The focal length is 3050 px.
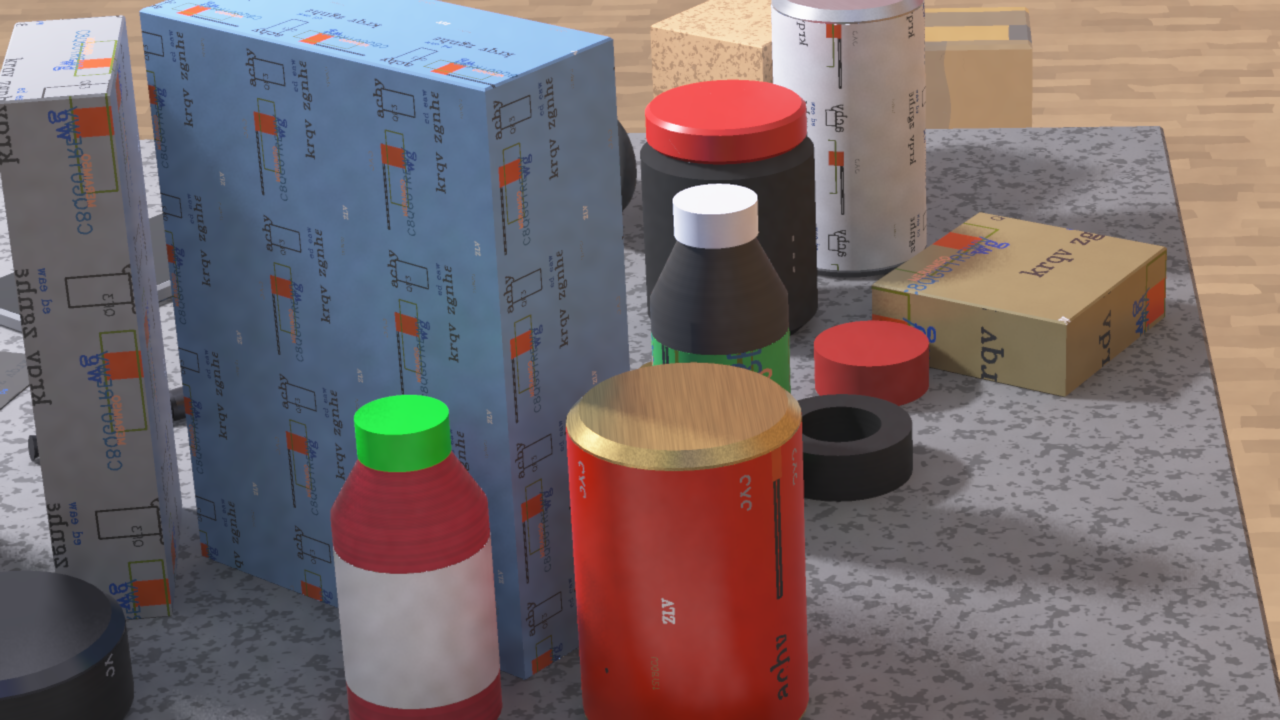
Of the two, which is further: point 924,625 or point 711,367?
point 924,625

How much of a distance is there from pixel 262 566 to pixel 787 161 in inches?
11.44

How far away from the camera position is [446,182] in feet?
3.16

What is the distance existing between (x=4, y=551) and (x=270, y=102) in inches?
9.00

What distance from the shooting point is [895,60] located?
129.7 centimetres

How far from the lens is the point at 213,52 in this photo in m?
1.02

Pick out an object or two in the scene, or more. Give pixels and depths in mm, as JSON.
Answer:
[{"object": "cap", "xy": [872, 361], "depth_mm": 1206}]

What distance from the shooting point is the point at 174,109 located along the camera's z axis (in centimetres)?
103.9

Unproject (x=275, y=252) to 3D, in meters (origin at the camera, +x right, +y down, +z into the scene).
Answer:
(-0.123, -0.036, 1.030)

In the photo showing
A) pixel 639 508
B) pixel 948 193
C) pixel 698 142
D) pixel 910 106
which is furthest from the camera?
pixel 948 193

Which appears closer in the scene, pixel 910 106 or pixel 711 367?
pixel 711 367

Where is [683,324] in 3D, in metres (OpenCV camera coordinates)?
(0.015, -0.013, 1.082)

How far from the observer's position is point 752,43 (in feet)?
4.41

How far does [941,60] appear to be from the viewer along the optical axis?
3.00 meters

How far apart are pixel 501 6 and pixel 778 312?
11.602ft

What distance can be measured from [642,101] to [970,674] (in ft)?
10.39

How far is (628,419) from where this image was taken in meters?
0.95

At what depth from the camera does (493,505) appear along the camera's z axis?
1.00 metres
